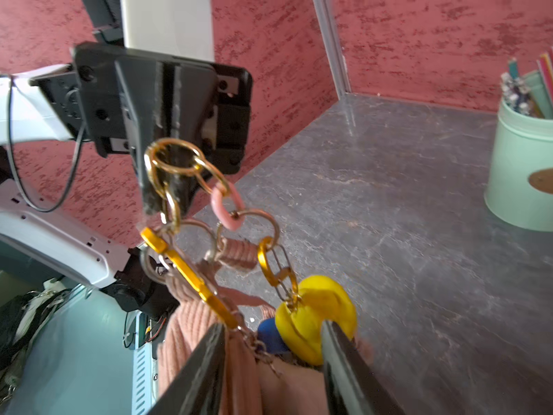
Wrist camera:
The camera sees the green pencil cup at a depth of 245 millimetres.
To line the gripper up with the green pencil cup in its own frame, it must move 30 millimetres up.
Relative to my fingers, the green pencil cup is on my right.
